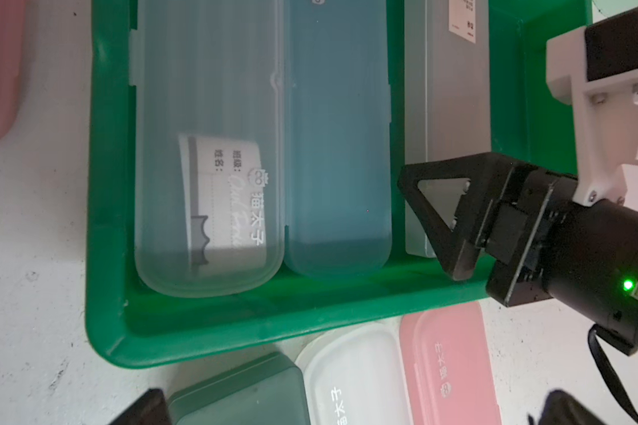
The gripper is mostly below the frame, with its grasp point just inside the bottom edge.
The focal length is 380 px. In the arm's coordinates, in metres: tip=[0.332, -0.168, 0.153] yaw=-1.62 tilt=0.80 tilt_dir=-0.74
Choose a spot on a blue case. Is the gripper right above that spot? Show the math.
Blue case: at (336, 95)
Spot straight below the gripper: (247, 343)
Gap right in the picture ≈ 0.068 m
Gap up in the picture ≈ 0.128 m
Picture right, in the arm's axes = (cos(yaw), sin(yaw)) = (cos(-1.62), sin(-1.62)) = (-0.049, -0.999)
Picture up, in the arm's axes = (-sin(yaw), cos(yaw)) = (0.999, -0.049)
Move = gap right × picture right + gap up × picture up = 0.068 × (-0.049, -0.999) + 0.128 × (0.999, -0.049) = (0.125, -0.074) m
New position = tip + move = (0.332, -0.168) + (0.125, -0.074) = (0.457, -0.242) m
Length of the move = √(0.125² + (-0.074)²) = 0.145 m
Lined up (within 0.02 m)? 0.145 ≥ 0.02, so no
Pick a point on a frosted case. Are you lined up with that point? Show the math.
Frosted case: at (206, 65)
Spot straight below the gripper: (247, 343)
Gap right in the picture ≈ -0.016 m
Gap up in the picture ≈ 0.122 m
Picture right, in the arm's axes = (cos(yaw), sin(yaw)) = (cos(-1.62), sin(-1.62)) = (-0.049, -0.999)
Picture up, in the arm's axes = (-sin(yaw), cos(yaw)) = (0.999, -0.049)
Move = gap right × picture right + gap up × picture up = -0.016 × (-0.049, -0.999) + 0.122 × (0.999, -0.049) = (0.123, 0.010) m
New position = tip + move = (0.332, -0.168) + (0.123, 0.010) = (0.455, -0.158) m
Length of the move = √(0.123² + 0.010²) = 0.123 m
Lined up (within 0.02 m)? 0.123 ≥ 0.02, so no
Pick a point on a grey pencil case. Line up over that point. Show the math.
Grey pencil case: at (445, 95)
Spot straight below the gripper: (247, 343)
Gap right in the picture ≈ 0.141 m
Gap up in the picture ≈ 0.135 m
Picture right, in the arm's axes = (cos(yaw), sin(yaw)) = (cos(-1.62), sin(-1.62)) = (-0.049, -0.999)
Picture up, in the arm's axes = (-sin(yaw), cos(yaw)) = (0.999, -0.049)
Move = gap right × picture right + gap up × picture up = 0.141 × (-0.049, -0.999) + 0.135 × (0.999, -0.049) = (0.128, -0.147) m
New position = tip + move = (0.332, -0.168) + (0.128, -0.147) = (0.460, -0.315) m
Length of the move = √(0.128² + (-0.147)²) = 0.195 m
Lined up before moving (within 0.02 m)? 0.195 ≥ 0.02, so no
